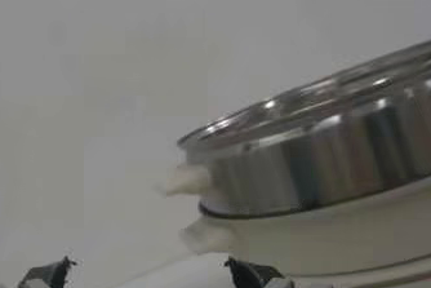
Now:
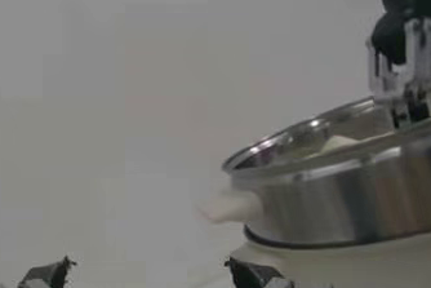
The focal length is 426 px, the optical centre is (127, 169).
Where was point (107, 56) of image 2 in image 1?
[73, 36]
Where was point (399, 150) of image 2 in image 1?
[339, 118]
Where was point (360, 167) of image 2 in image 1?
[304, 135]
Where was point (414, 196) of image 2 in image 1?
[352, 163]
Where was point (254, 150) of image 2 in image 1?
[211, 129]
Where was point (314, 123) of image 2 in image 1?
[269, 104]
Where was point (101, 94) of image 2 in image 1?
[66, 75]
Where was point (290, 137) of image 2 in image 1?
[248, 117]
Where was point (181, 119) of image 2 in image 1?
[146, 101]
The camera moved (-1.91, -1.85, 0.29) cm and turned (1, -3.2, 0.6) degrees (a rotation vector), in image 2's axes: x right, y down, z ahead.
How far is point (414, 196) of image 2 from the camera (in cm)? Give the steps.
In image 1: (352, 163)
Lens distortion: too large to triangulate
Estimated depth ≈ 27.3 cm
